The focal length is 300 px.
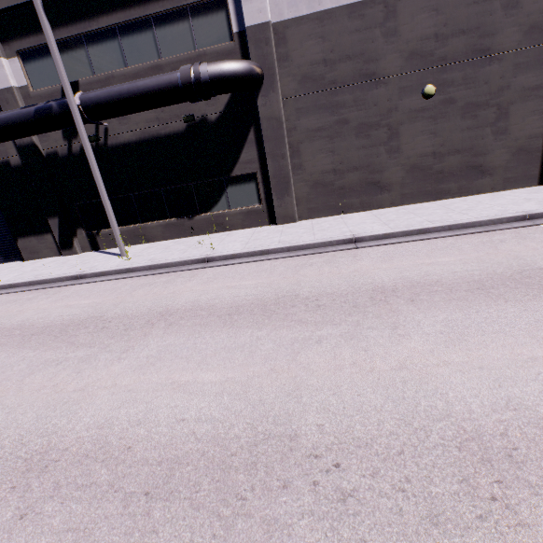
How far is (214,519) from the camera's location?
2732mm

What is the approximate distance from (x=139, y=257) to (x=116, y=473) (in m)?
9.70

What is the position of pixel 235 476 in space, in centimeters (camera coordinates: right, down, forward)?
(-37, 211, 308)

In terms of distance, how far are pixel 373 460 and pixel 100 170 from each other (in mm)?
15197

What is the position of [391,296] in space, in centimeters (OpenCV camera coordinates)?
(244, 50, 613)

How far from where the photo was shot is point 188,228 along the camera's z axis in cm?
1411

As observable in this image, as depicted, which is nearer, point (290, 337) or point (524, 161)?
point (290, 337)

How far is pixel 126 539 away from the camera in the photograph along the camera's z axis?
8.80 feet

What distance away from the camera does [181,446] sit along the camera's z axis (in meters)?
3.52

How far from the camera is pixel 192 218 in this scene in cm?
1393

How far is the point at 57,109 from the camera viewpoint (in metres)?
11.3

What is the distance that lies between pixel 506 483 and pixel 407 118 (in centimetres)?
1246

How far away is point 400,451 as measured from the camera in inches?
121

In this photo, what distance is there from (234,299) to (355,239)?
15.2 ft

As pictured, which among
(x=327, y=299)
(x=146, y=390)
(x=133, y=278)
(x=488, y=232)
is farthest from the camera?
(x=133, y=278)

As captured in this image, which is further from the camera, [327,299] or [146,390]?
[327,299]

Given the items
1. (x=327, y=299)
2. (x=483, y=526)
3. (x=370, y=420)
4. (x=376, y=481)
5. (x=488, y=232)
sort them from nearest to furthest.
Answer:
(x=483, y=526) < (x=376, y=481) < (x=370, y=420) < (x=327, y=299) < (x=488, y=232)

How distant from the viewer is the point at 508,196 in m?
11.4

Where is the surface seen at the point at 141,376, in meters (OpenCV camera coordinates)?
(-2.17, 1.74, 4.93)

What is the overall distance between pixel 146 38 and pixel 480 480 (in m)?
15.8

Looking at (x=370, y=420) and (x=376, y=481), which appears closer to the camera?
(x=376, y=481)

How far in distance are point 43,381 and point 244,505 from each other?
4544 millimetres

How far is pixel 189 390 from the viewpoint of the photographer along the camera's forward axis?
442 cm
